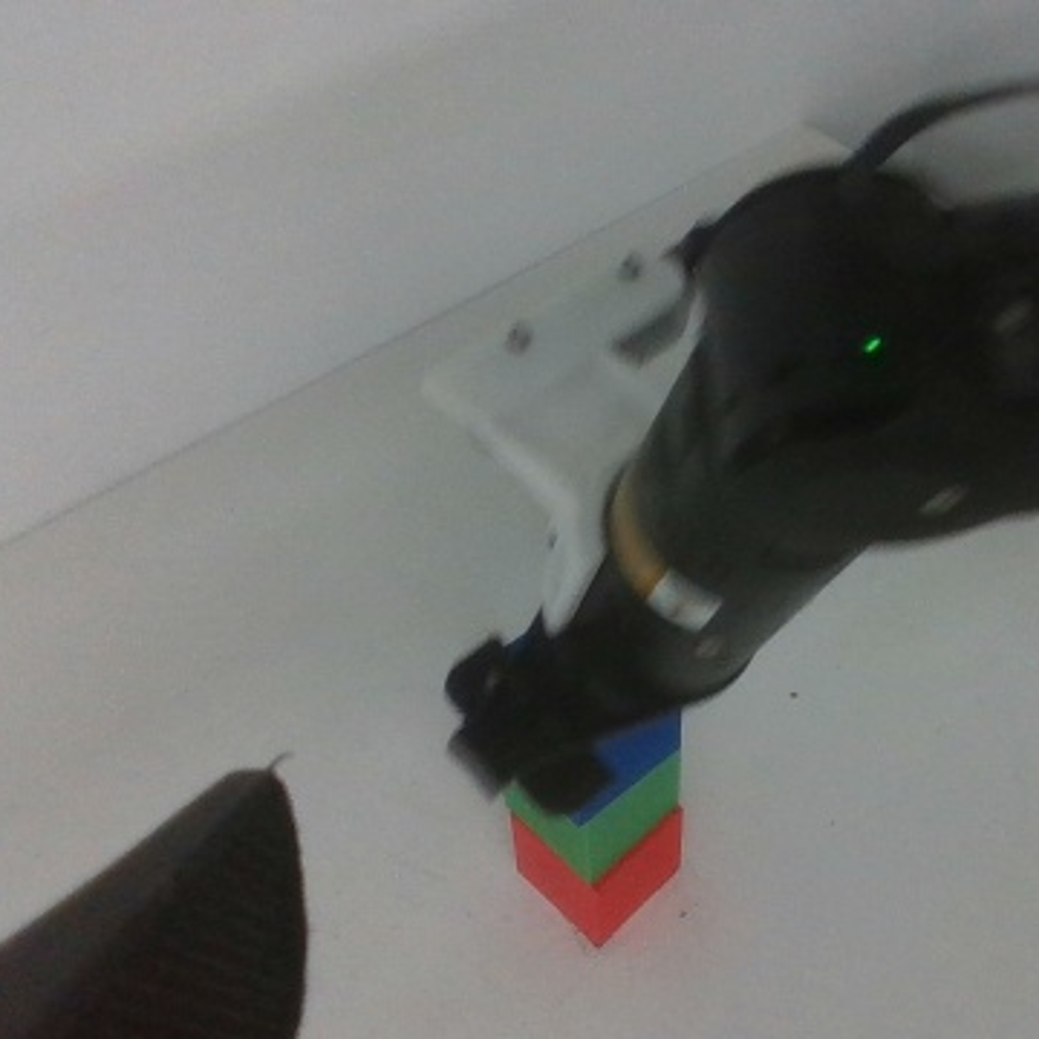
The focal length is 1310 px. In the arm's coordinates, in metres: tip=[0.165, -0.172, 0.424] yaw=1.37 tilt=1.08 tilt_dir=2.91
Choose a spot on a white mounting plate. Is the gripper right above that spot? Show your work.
White mounting plate: pixel (555, 376)
Spot straight below the gripper: below the picture
Error right in the picture ~ -0.024 m
Error up in the picture ~ 0.201 m
Picture right, in the arm's axes = (cos(yaw), sin(yaw)) = (cos(1.37), sin(1.37)) = (0.199, 0.980)
Picture up, in the arm's axes = (-sin(yaw), cos(yaw)) = (-0.980, 0.199)
Move = error right * picture right + error up * picture up = -0.024 * (0.199, 0.980) + 0.201 * (-0.980, 0.199) = (-0.202, 0.016) m
Target = tip + move = (0.165, -0.172) + (-0.202, 0.016) = (-0.037, -0.156) m
Distance to move = sqrt((-0.202)**2 + 0.016**2) = 0.203 m
Lined up (within 0.02 m)? 0.203 >= 0.02, so no
